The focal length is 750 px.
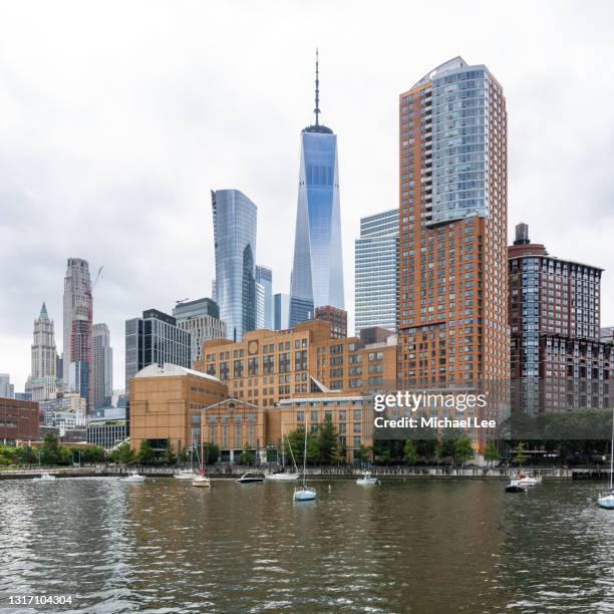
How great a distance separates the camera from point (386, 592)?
172 feet

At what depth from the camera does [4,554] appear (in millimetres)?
69250

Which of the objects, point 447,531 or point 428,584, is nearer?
point 428,584

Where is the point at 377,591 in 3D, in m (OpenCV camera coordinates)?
(4.94, 19.88, 52.59)

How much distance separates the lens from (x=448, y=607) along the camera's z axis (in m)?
48.3

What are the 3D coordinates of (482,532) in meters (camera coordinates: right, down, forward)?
(18.48, 23.78, 79.44)

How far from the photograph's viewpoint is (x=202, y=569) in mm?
60094

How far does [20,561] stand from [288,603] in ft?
94.0

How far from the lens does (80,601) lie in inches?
1996

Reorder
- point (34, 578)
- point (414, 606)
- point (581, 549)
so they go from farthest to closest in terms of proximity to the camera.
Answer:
point (581, 549) → point (34, 578) → point (414, 606)

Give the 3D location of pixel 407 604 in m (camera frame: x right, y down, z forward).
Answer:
(6.58, 19.40, 49.06)

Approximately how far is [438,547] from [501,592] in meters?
17.6

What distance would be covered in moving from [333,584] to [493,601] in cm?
1150

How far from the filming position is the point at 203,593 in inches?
2062

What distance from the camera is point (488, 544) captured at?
71.7 meters

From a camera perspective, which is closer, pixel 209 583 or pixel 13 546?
pixel 209 583

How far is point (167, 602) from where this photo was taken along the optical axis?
5019 centimetres

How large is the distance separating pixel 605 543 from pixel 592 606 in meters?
27.1

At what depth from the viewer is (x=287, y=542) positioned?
242ft

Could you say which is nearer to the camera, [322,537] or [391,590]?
[391,590]

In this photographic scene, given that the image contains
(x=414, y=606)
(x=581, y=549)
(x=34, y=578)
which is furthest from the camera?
(x=581, y=549)

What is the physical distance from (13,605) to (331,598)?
21.0 metres

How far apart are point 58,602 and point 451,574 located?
94.1 ft
